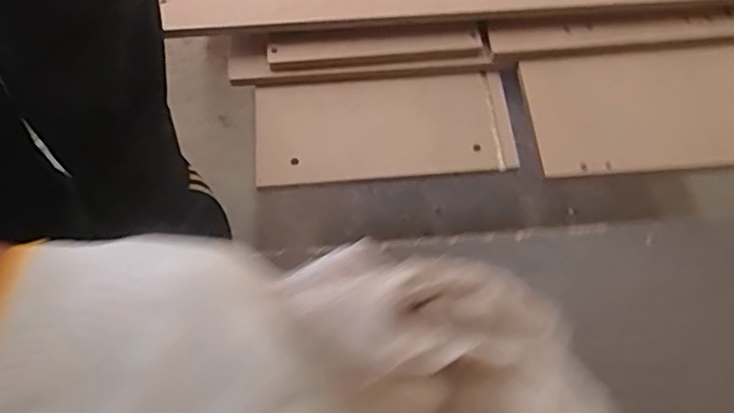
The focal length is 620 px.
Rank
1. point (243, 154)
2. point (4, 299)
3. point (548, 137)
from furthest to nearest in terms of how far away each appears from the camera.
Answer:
point (243, 154), point (548, 137), point (4, 299)

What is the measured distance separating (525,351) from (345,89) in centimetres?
63.4

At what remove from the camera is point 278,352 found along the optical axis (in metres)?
0.239

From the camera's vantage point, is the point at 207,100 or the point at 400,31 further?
the point at 207,100

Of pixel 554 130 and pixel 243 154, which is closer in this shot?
pixel 554 130

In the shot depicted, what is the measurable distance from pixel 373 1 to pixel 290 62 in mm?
142

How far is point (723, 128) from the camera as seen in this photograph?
791 millimetres

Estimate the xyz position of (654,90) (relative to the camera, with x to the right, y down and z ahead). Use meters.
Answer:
(0.392, -0.158, 0.838)

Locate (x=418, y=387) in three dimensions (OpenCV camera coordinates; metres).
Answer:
(0.023, 0.080, 0.272)

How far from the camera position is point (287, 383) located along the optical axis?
0.787ft

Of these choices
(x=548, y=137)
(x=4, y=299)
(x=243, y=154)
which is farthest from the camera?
(x=243, y=154)

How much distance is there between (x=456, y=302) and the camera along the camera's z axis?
0.268 metres

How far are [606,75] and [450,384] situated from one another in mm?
699

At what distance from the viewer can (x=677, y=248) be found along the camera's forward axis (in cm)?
33.1

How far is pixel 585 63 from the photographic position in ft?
2.813

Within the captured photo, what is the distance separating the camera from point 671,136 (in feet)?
2.604

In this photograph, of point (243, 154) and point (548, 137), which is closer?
point (548, 137)

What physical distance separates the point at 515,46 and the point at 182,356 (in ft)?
2.398

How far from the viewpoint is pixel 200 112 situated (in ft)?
3.692

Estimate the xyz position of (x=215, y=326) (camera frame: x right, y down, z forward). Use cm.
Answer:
(-5.8, 4.6, 23.5)

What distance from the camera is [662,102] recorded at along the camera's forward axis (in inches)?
32.65

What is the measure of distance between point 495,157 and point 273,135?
0.299m

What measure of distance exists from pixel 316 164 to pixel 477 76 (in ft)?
0.846
